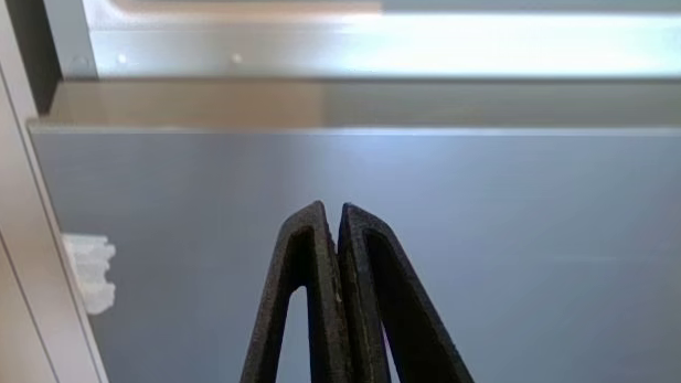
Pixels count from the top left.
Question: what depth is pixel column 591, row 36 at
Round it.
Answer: I'd estimate 51 cm.

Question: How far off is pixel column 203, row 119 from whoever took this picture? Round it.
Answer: Somewhere near 48 cm.

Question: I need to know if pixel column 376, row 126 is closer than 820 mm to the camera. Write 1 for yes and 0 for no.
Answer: 1

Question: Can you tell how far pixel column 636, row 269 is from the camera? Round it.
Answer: I'd say 57 cm.

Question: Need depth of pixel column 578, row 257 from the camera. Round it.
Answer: The depth is 56 cm.

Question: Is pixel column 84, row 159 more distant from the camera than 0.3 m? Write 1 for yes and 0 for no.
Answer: 1

